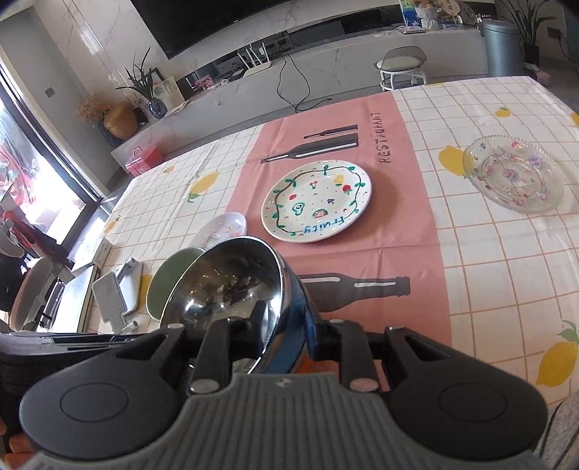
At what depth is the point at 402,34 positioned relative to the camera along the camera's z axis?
1146mm

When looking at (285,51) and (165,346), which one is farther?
(285,51)

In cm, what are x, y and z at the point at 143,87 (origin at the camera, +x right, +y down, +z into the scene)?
(-115.5, -127.4, 172.3)

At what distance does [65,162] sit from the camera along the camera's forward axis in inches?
76.16

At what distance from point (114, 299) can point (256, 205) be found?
10.37 inches

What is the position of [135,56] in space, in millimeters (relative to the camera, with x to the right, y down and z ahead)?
(-1220, -1523, 1568)

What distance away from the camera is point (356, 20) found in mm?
1310

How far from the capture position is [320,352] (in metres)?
0.093

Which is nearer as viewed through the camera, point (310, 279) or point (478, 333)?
point (478, 333)

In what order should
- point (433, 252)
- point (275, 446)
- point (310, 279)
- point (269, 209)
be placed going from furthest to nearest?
1. point (269, 209)
2. point (310, 279)
3. point (433, 252)
4. point (275, 446)

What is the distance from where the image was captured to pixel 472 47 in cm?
101.1

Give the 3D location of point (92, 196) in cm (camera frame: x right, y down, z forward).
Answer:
(-201.4, -49.6, 228.8)

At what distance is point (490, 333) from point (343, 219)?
0.200 m

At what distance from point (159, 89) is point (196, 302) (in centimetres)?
228.1

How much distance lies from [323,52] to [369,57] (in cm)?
27.7

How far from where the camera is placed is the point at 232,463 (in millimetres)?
33

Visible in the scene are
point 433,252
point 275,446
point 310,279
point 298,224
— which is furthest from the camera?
point 298,224

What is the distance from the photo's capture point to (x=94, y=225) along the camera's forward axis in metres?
2.174

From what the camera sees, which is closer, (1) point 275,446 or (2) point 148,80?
(1) point 275,446

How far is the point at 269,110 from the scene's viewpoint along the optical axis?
1.707m

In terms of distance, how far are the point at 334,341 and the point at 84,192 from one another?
3.030 m

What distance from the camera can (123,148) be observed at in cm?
208.1

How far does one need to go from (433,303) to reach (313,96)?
1.693 m
